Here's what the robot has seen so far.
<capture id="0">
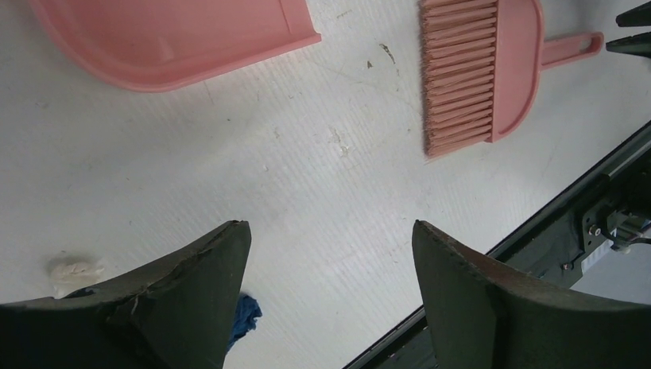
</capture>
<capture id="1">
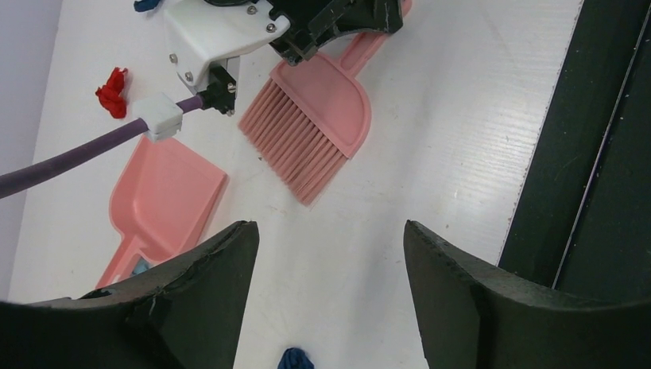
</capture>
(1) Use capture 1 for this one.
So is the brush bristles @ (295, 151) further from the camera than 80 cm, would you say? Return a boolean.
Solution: False
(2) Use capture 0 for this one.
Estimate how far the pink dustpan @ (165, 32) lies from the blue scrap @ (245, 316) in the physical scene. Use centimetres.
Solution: Approximately 18.8 cm
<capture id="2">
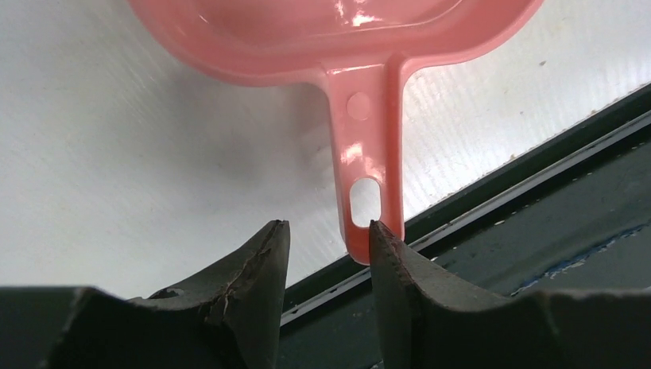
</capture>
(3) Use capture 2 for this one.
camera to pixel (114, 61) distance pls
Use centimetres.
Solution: Approximately 13.5 cm
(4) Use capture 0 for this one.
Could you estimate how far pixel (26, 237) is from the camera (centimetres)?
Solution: Approximately 19.2 cm
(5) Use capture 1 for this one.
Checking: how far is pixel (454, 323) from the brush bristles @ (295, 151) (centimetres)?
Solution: Approximately 26.9 cm
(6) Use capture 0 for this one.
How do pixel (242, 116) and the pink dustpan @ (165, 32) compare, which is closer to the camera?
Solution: The pink dustpan @ (165, 32)
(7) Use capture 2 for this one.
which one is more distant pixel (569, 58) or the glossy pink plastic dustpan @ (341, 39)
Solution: Pixel (569, 58)
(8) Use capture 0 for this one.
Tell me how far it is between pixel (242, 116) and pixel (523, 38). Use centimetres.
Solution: Approximately 23.6 cm
